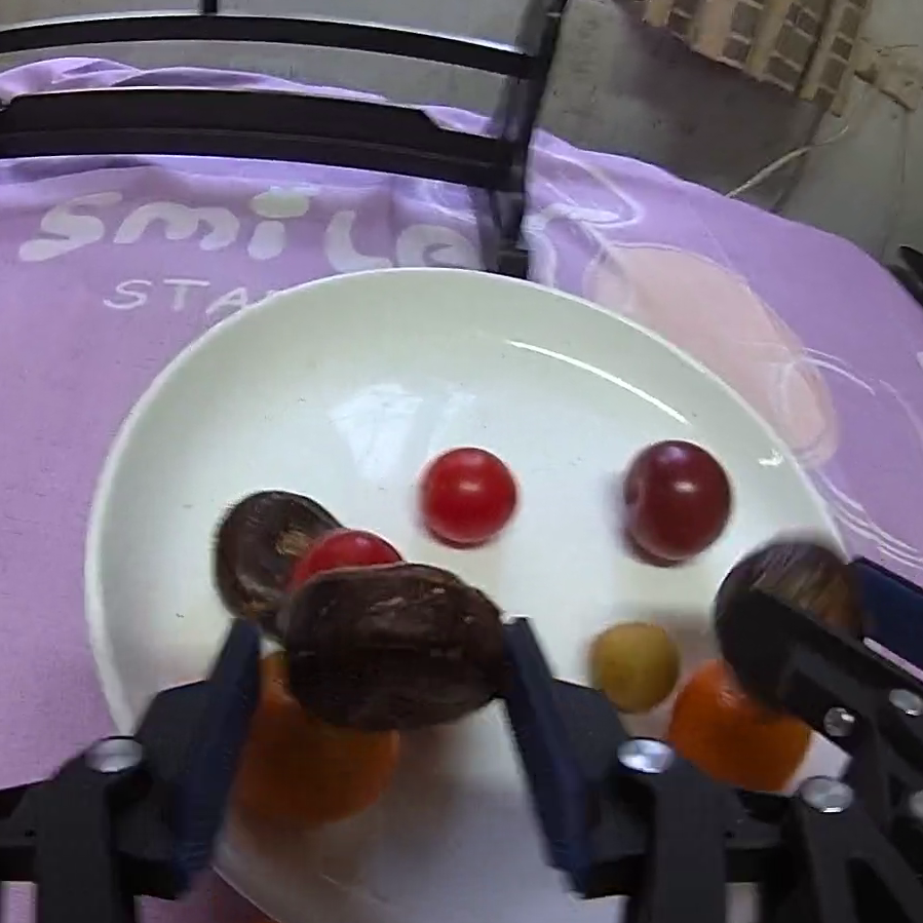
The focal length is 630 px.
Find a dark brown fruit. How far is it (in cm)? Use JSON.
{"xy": [385, 646], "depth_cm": 10.2}
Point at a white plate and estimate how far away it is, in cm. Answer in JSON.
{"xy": [328, 391], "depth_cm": 22.8}
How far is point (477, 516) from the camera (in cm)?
18.8
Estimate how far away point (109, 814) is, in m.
0.066
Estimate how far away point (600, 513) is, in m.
0.219
